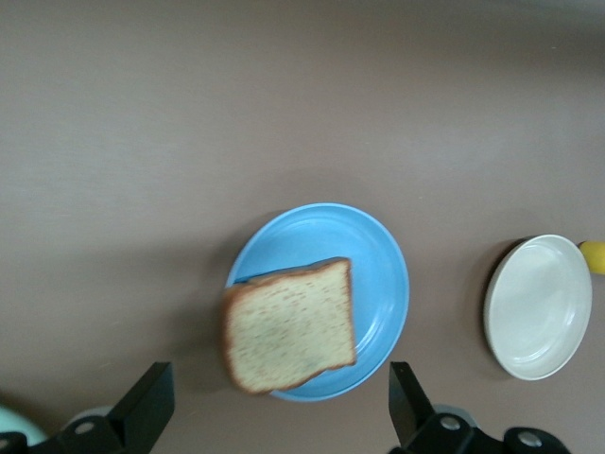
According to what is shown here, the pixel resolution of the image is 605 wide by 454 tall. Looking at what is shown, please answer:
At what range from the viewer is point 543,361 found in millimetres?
514

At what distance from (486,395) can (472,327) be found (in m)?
0.104

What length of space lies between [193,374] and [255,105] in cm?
26.3

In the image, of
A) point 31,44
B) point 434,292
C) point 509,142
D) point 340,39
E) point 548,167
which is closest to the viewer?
point 31,44

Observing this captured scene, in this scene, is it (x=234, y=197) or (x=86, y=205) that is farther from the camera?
(x=234, y=197)

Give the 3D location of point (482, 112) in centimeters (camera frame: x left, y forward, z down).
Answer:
(-22.4, 46.0, -15.0)

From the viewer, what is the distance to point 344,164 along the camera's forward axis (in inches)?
15.40

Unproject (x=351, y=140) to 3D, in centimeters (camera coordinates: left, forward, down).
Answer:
(-4.9, 39.2, -9.7)

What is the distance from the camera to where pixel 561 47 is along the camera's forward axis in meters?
0.506

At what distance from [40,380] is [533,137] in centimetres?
62.0

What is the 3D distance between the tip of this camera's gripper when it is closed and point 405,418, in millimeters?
60

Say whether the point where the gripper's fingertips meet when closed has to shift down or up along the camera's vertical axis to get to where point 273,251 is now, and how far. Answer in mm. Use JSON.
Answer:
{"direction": "up", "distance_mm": 43}

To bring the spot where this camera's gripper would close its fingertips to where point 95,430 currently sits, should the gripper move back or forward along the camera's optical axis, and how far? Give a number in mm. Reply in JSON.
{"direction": "back", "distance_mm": 63}

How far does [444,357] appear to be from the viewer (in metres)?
0.463

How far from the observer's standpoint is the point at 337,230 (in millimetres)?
386

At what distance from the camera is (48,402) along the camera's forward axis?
301 millimetres

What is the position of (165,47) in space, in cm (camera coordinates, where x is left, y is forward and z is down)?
(12.2, 31.7, -16.0)

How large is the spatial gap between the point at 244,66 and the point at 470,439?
34.0cm

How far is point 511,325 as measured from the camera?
1.633 feet

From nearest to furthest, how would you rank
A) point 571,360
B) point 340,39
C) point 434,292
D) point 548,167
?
point 340,39, point 434,292, point 548,167, point 571,360

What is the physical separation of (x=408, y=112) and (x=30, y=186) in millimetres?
374

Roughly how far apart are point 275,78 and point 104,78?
0.150m

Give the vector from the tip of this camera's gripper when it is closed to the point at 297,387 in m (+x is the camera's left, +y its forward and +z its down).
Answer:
(-0.002, 0.178, 0.084)

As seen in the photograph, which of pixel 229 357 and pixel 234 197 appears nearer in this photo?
pixel 229 357

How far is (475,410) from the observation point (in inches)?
19.28

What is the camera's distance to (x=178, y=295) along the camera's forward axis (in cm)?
33.6

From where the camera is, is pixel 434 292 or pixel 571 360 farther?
pixel 571 360
